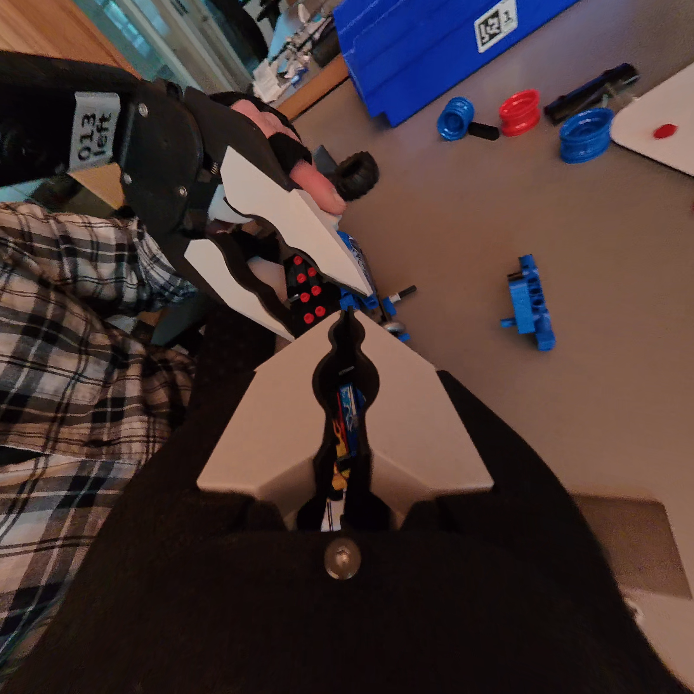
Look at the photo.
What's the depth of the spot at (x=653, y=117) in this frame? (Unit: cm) 21.5 centimeters or so.
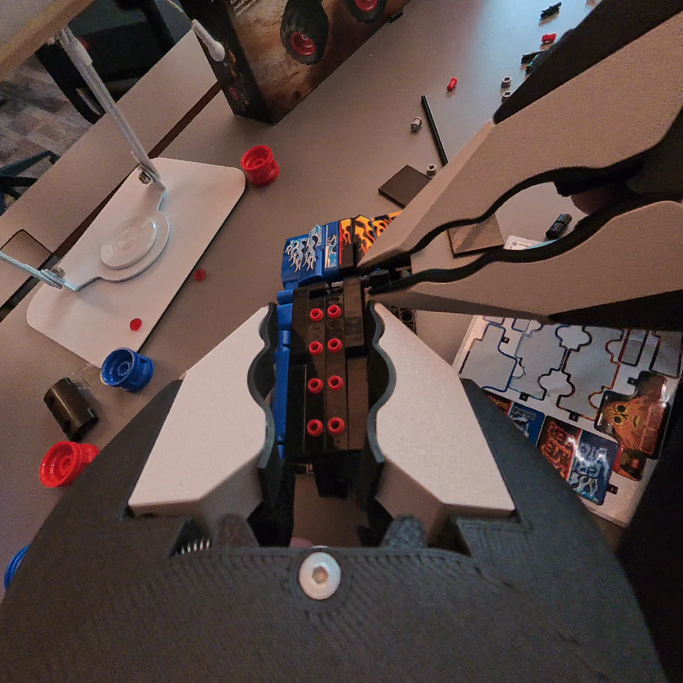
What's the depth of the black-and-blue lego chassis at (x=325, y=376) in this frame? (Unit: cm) 12.9 centimeters or so.
